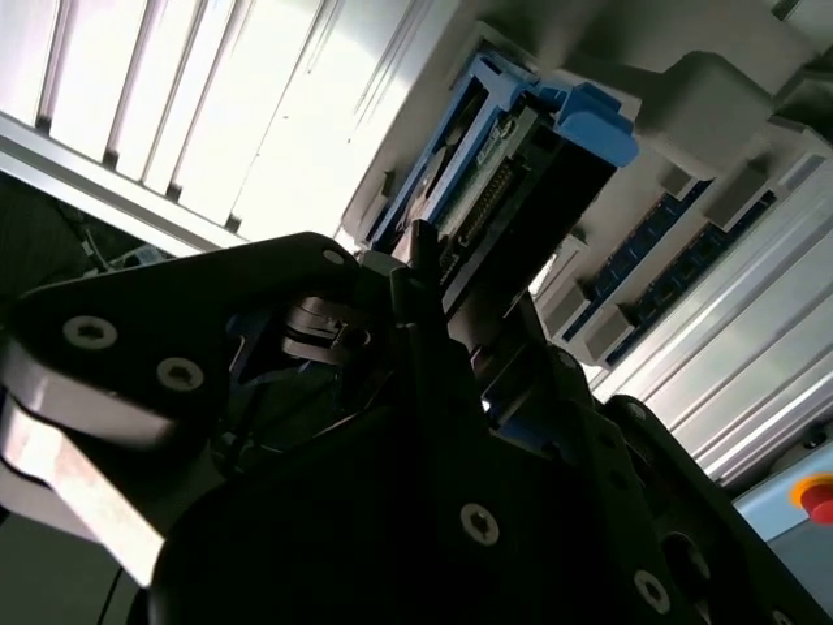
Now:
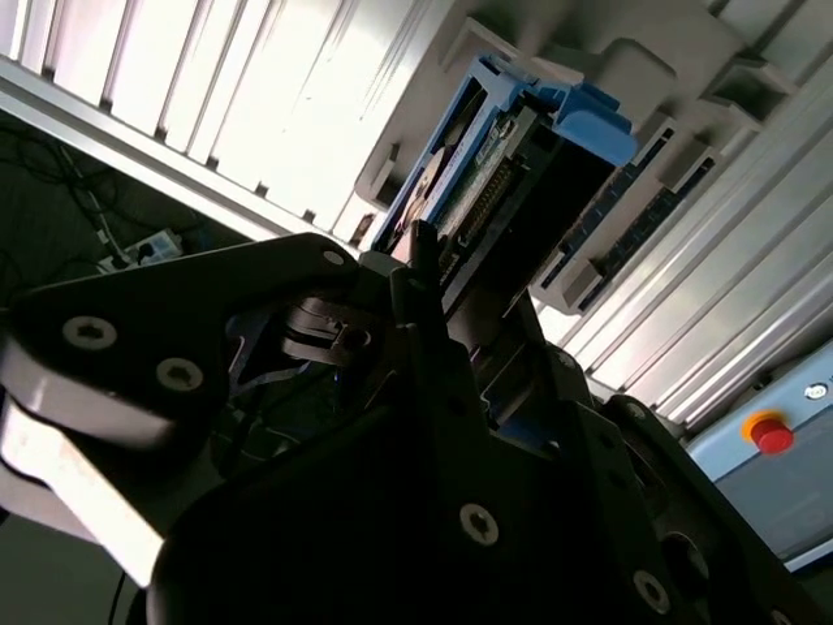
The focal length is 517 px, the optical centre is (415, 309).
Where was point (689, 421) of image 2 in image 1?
[725, 477]
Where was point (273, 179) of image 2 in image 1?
[248, 209]
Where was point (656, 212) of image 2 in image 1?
[702, 254]
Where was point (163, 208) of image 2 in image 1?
hidden
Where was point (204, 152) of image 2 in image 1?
[164, 181]
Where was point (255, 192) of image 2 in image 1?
[225, 226]
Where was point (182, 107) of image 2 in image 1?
[136, 127]
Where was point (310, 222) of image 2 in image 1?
hidden
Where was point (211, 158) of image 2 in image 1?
[172, 186]
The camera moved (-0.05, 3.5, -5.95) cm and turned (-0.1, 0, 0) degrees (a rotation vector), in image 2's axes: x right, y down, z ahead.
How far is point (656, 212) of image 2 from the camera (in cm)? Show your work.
In image 1: (702, 254)
Lens distortion: small
With the camera's turn undone = (702, 254) rotated by (0.1, 0, 0) degrees = (702, 253)
Disparity in x = 702 - 656 = 46 px
Pixels from centre = 702 - 415 = 287 px
Depth = (focal length * move right - pixels from centre * move ahead) / disparity = (517 * (-0.05) - 287 * (-5.95)) / 46 = (-25.85 - (-1707.65)) / 46 = 1681.8 / 46 = 36.6 cm
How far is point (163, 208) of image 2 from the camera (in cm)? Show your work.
In image 1: hidden, so can't triangulate
Depth by eye ~ 128.9 cm
